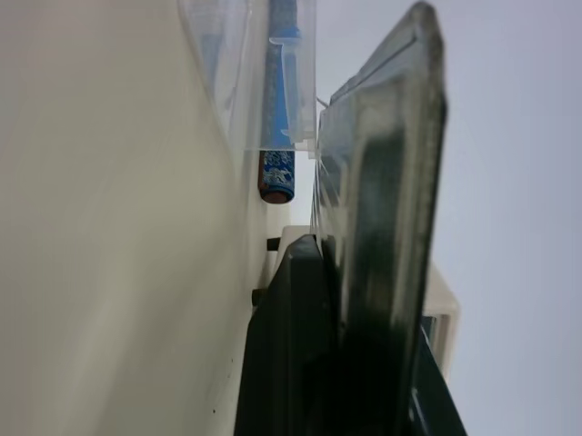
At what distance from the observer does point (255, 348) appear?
0.204 feet
